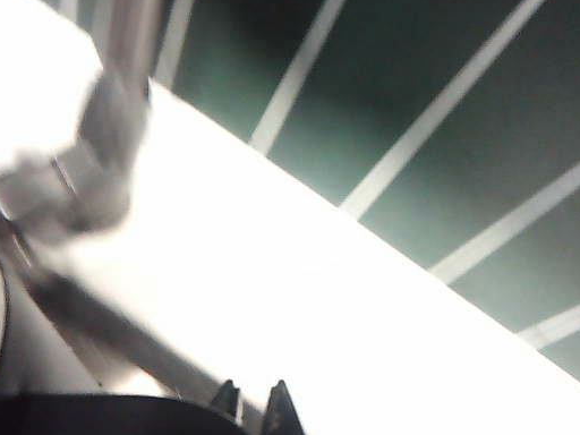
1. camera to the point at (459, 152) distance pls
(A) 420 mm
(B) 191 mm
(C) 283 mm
C
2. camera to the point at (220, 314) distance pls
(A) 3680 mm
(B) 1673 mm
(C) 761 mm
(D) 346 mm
D
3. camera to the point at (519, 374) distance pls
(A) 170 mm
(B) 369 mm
B
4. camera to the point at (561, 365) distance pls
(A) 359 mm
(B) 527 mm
A
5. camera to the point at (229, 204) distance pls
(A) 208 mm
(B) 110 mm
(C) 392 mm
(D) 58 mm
C
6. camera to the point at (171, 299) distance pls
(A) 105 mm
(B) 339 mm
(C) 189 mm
B
